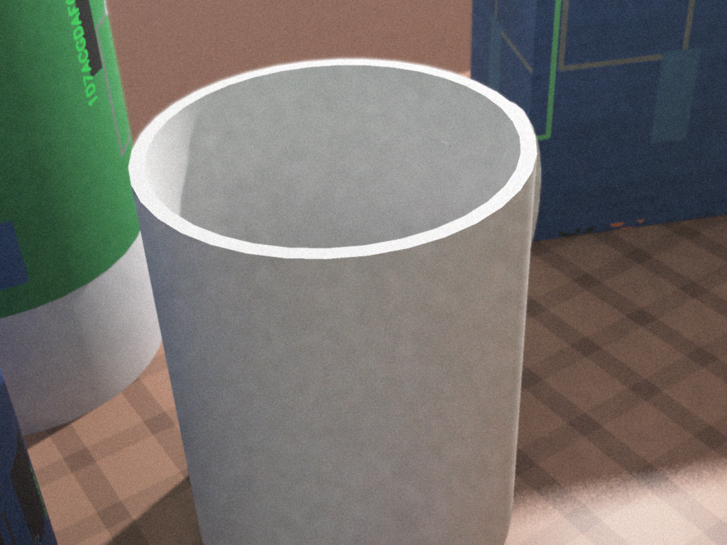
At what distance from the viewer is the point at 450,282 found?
0.580 ft

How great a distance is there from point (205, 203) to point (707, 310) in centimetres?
16.5

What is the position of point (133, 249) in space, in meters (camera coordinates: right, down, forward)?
(-0.064, -0.006, 0.283)

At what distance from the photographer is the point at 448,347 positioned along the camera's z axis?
185 mm

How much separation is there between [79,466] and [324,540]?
0.296ft

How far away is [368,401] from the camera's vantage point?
18.6 centimetres

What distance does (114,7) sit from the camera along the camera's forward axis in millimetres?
2962

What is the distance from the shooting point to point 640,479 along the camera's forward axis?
0.846 ft

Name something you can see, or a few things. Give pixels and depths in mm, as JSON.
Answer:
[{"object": "mug", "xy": [343, 337], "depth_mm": 176}]

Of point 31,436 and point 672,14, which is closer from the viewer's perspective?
point 31,436

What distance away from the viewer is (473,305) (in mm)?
184

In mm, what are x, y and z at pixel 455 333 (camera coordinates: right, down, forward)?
(17, 11, 184)

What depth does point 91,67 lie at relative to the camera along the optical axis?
24.9cm

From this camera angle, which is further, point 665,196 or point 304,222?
point 665,196

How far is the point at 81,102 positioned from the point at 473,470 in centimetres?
12.8

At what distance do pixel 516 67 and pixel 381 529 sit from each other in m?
0.17

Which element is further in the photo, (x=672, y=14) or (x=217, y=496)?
(x=672, y=14)

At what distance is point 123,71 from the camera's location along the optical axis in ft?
8.52
